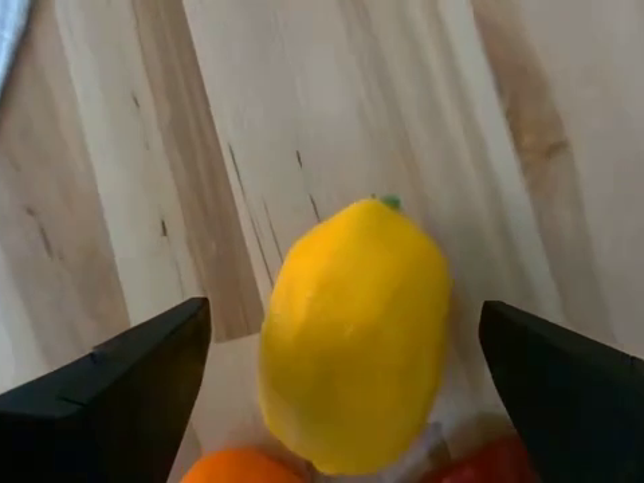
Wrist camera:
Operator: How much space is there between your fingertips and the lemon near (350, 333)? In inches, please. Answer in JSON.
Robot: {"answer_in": 0.7}
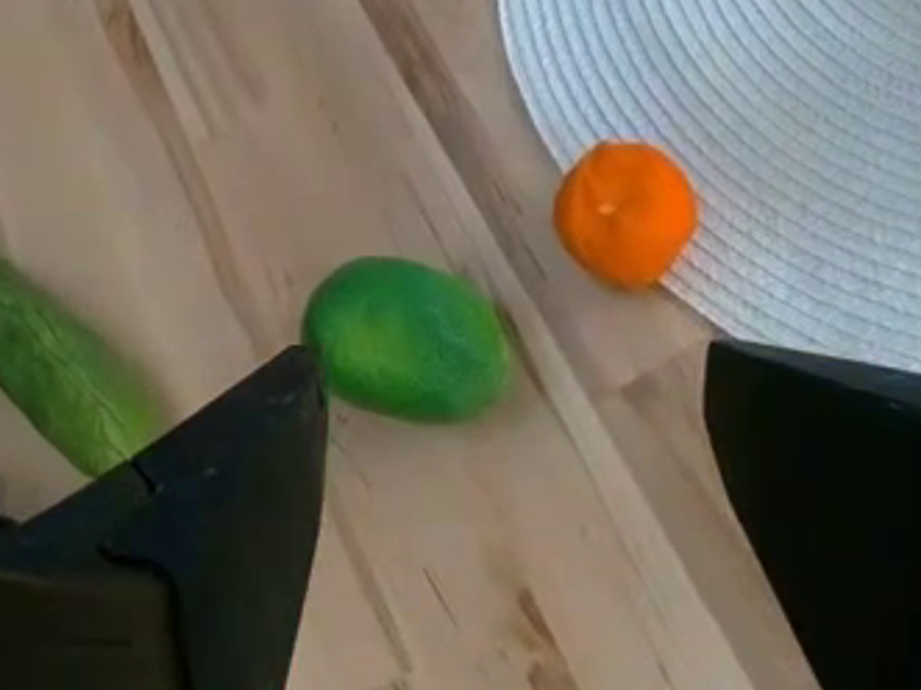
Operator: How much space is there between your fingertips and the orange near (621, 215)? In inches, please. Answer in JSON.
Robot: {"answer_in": 6.3}
